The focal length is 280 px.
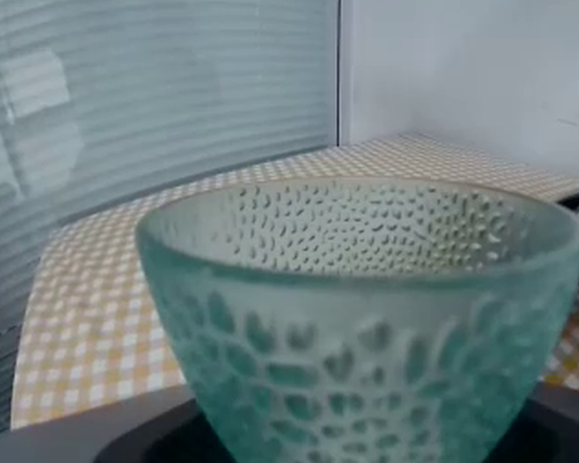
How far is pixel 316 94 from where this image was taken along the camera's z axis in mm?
518

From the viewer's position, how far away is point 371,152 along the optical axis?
0.509 metres

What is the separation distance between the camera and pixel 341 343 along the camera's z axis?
0.038 meters

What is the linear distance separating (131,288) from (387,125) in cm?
61.0

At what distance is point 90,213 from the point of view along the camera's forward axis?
39.3cm

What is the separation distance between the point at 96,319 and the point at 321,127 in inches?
19.98

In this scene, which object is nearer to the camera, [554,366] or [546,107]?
[554,366]

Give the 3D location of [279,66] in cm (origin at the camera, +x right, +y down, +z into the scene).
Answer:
(-2.6, -29.4, 46.0)

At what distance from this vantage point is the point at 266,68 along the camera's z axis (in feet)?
1.484

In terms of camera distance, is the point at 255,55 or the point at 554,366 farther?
the point at 255,55

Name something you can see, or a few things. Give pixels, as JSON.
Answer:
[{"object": "upright pebbled green glass cup", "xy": [360, 343]}]

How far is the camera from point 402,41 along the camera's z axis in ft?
1.696

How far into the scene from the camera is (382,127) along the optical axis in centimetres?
60.6

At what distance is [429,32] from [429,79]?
119mm

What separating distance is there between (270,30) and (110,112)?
28.4 centimetres

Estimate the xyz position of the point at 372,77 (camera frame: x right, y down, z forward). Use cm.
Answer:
(16.9, -33.6, 53.5)

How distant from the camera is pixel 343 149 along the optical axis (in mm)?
538

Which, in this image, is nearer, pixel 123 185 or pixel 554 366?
pixel 554 366
